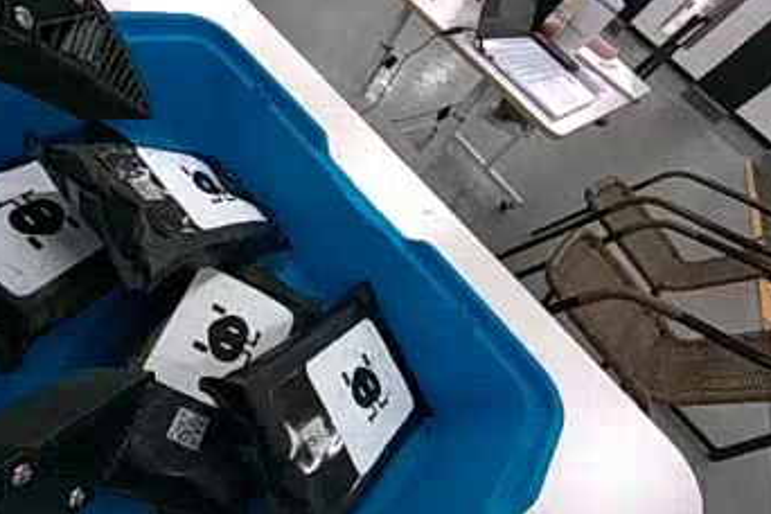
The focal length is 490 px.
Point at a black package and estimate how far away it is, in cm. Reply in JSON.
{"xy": [328, 402], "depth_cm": 22.6}
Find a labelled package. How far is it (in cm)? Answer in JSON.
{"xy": [188, 472], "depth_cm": 18.9}
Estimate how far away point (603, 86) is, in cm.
137.3
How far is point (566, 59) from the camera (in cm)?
127.4
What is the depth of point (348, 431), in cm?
22.7
